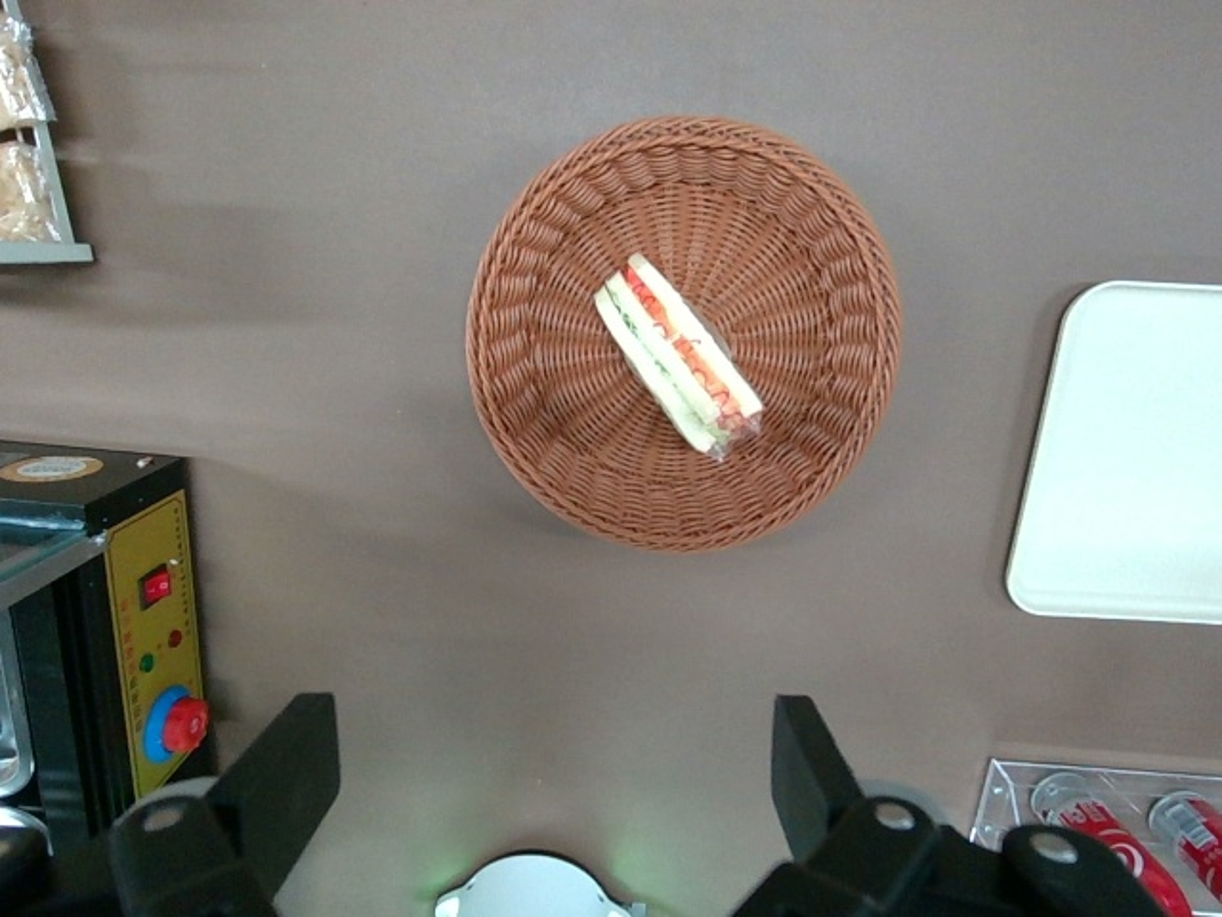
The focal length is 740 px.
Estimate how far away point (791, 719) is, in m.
0.13
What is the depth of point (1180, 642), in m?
0.62
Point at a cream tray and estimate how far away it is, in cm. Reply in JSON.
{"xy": [1135, 449], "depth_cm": 56.7}
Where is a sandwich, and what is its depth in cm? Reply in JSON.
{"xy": [678, 356], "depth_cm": 46.6}
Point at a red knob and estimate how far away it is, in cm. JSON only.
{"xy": [186, 725], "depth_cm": 58.9}
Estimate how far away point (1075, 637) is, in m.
0.62
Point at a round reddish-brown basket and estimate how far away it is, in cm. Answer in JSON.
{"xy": [554, 457], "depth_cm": 55.2}
